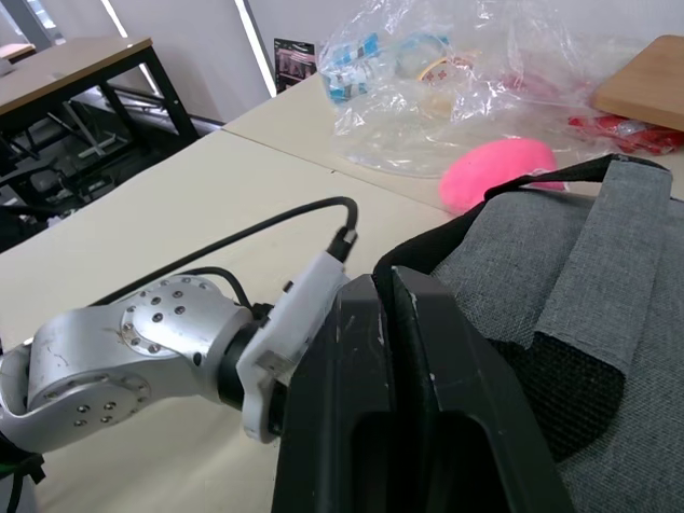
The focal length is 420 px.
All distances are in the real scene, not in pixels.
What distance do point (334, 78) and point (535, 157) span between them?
1.271 feet

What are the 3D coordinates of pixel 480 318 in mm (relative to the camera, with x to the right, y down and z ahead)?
(35, 16, 107)

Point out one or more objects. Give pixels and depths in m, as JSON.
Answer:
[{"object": "black strap handle", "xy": [434, 246], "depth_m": 0.135}]

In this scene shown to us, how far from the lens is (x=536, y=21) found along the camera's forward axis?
1.341 feet

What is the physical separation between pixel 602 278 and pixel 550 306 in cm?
1.6

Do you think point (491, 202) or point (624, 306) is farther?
point (491, 202)

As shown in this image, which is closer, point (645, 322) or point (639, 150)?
point (645, 322)

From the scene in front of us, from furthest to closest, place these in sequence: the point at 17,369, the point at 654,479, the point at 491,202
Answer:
the point at 17,369, the point at 491,202, the point at 654,479

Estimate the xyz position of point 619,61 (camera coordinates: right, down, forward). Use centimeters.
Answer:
(29.2, -20.5, 43.9)

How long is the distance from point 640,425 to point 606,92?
0.401 meters

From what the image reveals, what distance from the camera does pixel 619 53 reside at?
1.471ft

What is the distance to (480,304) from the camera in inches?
4.33

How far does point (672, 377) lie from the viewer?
89 mm

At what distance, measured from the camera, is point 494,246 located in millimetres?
123

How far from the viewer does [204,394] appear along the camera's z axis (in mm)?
227

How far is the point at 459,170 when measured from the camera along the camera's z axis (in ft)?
1.252

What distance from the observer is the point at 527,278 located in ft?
0.369
